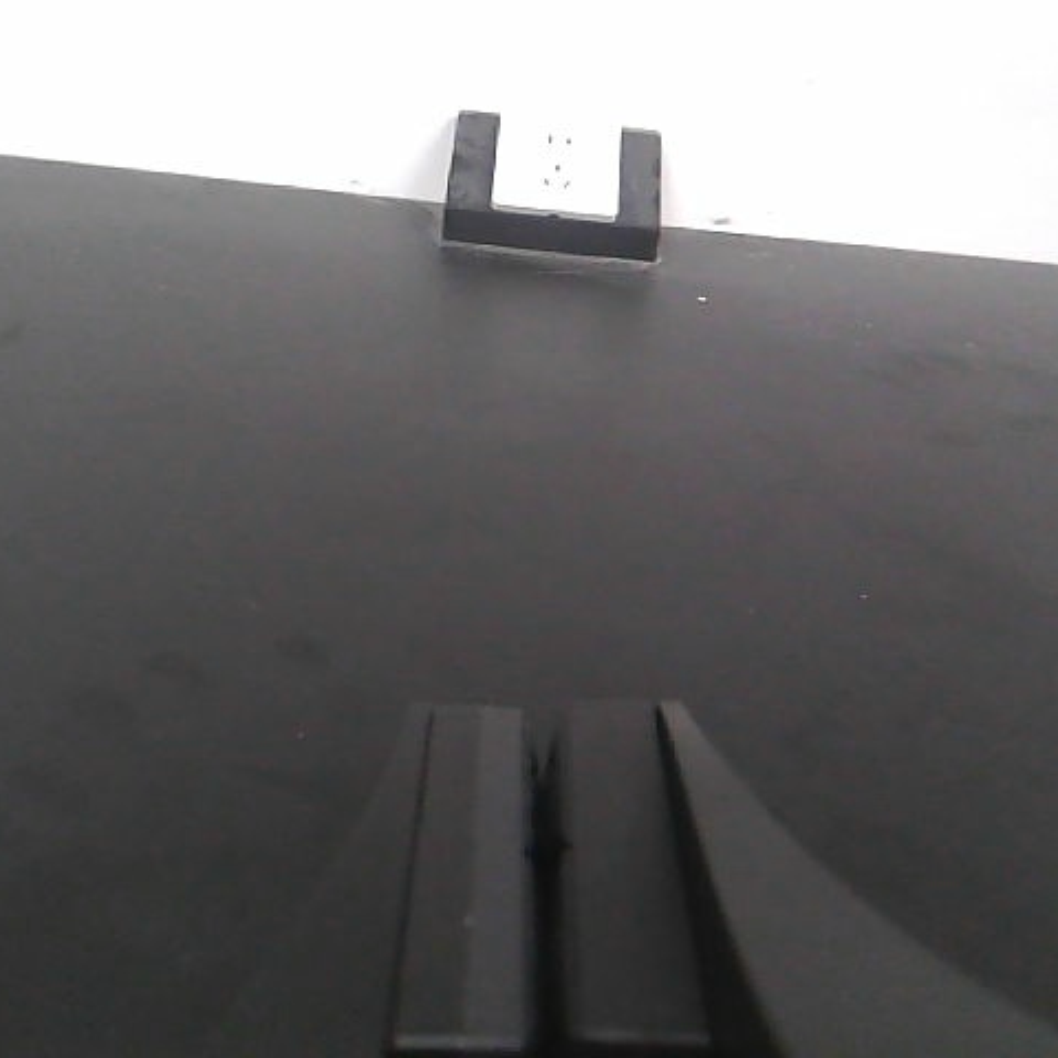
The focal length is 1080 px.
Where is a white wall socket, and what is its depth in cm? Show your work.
Pixel: (554, 166)
Edge pixels: (497, 160), (618, 173)
Size in the image = sqrt((618 - 497)^2 + (173 - 160)^2) = 122 px
Real size ≈ 8.3 cm
Distance = focal length * real size / size in the image = 1080 * 8.3 / 122 = 73.5 cm
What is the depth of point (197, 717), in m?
0.330
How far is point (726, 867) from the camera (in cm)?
8.5
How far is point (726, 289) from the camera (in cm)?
71.4
